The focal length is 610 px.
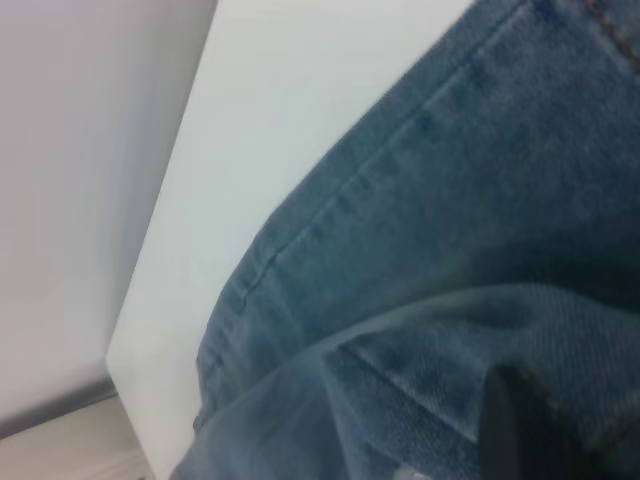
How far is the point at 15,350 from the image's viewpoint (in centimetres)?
68.5

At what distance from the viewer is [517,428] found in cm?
9.8

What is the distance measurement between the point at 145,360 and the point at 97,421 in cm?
28.7

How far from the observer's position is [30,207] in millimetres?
475

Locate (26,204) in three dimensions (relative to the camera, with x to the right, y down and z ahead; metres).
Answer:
(-0.220, -0.031, 0.468)

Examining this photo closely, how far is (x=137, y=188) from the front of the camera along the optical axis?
528 mm

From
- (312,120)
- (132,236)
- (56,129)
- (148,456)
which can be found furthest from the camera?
(148,456)

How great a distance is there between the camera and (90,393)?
949 mm

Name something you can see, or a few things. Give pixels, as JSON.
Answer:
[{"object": "denim leg", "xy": [449, 249]}]

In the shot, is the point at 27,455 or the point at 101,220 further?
the point at 27,455

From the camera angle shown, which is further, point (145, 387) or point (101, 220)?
point (145, 387)

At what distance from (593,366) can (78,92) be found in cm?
36.2

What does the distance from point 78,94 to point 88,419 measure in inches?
26.57

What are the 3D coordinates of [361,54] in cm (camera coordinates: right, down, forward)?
(1.9, -7.8, 25.1)

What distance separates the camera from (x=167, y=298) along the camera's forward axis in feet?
1.888

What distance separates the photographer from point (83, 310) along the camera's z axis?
2.254 ft

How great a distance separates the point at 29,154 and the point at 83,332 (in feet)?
1.206

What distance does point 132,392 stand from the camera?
0.822 meters
